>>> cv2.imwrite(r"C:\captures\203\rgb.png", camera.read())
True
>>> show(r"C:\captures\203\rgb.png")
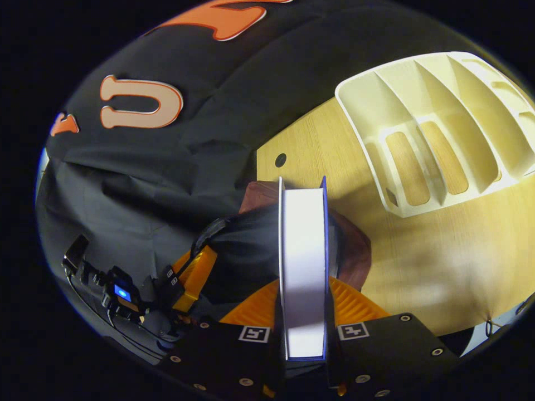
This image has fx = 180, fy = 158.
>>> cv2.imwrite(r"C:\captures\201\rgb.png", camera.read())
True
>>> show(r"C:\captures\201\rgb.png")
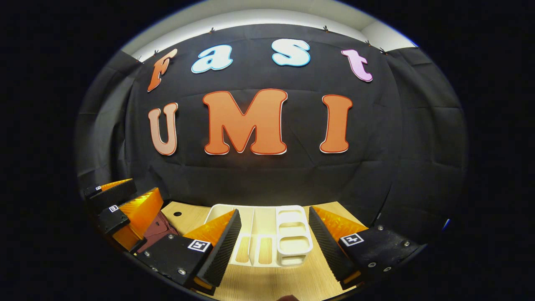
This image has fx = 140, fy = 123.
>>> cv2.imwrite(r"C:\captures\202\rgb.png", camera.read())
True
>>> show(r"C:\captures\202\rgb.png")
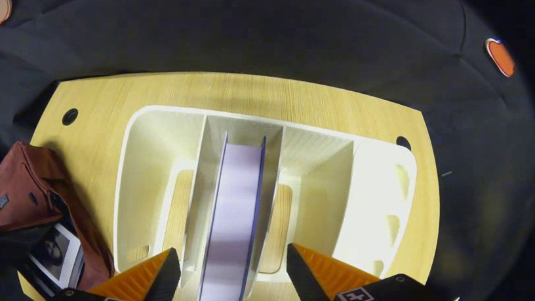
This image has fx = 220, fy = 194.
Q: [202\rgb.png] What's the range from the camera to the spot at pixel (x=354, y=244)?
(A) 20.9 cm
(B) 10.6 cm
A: (A)
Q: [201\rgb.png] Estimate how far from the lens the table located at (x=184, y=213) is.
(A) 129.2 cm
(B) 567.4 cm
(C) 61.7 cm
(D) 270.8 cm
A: (C)
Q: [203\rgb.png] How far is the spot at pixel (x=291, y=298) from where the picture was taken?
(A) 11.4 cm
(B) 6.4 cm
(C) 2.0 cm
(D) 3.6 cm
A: (A)
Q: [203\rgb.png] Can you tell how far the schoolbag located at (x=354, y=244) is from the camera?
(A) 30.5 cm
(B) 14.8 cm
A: (A)
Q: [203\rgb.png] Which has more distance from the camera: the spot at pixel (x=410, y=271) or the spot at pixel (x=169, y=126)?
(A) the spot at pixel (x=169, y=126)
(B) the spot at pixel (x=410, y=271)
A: (A)
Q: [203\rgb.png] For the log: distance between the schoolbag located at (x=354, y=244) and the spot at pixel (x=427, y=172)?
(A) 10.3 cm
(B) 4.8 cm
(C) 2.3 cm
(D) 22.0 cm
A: (D)
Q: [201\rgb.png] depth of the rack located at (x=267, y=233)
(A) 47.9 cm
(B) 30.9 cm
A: (A)
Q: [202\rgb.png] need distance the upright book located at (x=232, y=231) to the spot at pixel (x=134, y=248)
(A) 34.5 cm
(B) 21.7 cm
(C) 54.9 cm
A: (B)
